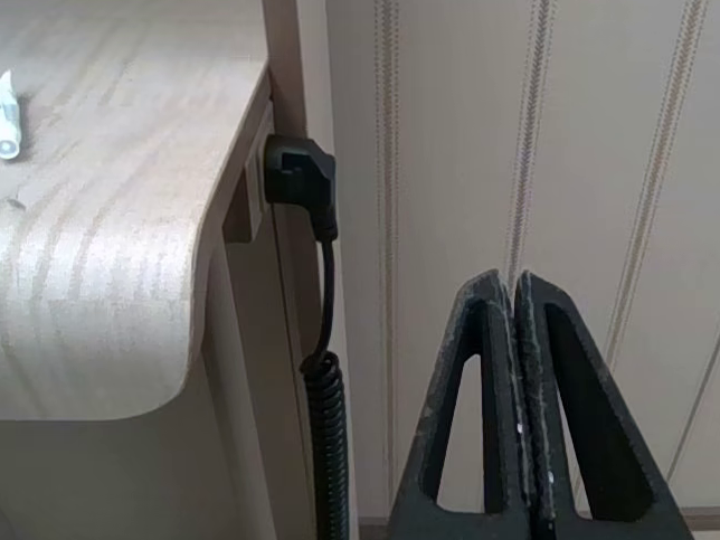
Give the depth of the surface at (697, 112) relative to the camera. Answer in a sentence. I'd say 0.612 meters.
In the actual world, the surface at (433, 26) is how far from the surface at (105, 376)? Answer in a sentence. That's roughly 0.417 meters.
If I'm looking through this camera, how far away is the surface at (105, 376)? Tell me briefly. 0.274 meters, roughly.
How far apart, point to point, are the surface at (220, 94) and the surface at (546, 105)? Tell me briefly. Straight line: 0.339 meters.
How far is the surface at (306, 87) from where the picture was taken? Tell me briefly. Somewhere near 0.426 meters.
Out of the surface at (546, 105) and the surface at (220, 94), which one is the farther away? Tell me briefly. Probably the surface at (546, 105).
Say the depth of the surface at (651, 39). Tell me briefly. 0.578 meters.
